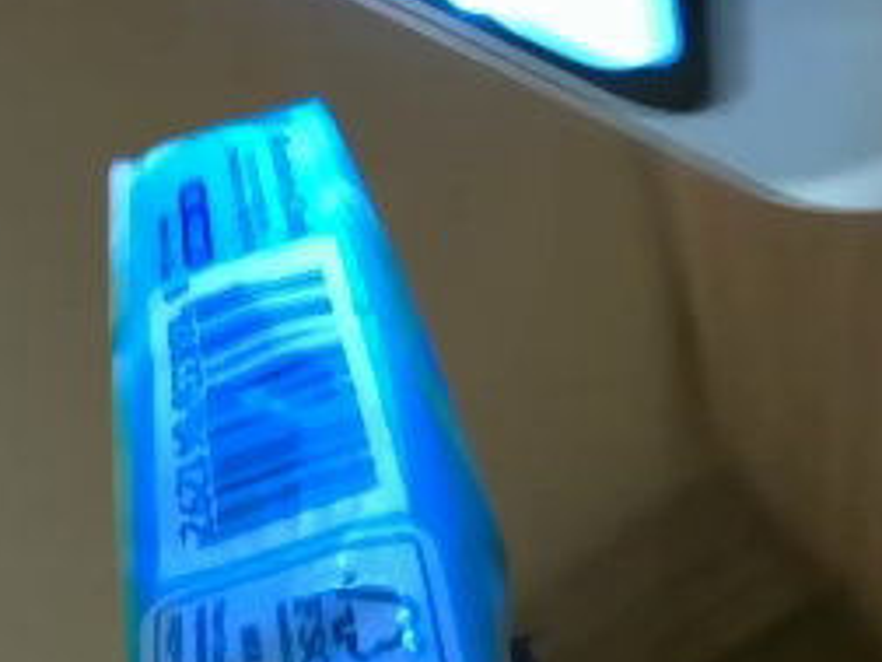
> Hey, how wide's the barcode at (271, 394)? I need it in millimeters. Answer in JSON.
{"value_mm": 14}
